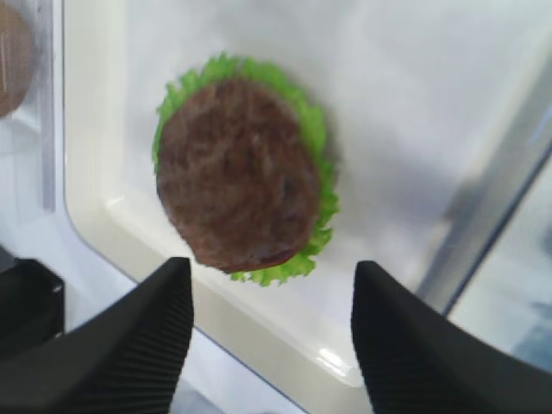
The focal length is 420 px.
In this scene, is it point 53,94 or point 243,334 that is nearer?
point 243,334

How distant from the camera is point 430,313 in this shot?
3.50 inches

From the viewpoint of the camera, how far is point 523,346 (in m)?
0.19

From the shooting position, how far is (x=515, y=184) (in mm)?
168

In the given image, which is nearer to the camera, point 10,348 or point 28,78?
point 28,78

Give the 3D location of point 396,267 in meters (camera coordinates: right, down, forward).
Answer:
(0.058, 0.036, 0.207)

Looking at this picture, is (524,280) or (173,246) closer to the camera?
(524,280)

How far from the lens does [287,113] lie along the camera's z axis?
0.17 metres

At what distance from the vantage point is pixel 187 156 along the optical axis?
0.20m

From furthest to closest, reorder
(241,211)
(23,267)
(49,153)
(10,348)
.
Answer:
(23,267) > (10,348) > (49,153) > (241,211)

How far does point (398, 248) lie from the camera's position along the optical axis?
0.664 ft

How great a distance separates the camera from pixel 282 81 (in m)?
0.18

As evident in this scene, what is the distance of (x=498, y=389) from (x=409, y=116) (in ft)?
0.45

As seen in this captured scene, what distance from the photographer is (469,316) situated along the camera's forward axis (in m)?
0.20

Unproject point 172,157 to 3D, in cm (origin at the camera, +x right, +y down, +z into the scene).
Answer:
(-5.2, -1.8, 20.6)

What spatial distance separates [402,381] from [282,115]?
114 millimetres

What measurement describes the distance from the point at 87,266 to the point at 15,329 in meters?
0.12

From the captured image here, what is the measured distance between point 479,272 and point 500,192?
0.04 metres

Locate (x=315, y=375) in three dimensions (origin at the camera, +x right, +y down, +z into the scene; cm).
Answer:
(2.2, 10.9, 25.3)

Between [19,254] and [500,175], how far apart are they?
451 millimetres

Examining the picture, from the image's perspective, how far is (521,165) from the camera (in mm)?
165

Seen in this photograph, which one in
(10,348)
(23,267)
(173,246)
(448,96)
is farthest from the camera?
(23,267)

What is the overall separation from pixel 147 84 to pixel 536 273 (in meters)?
0.23
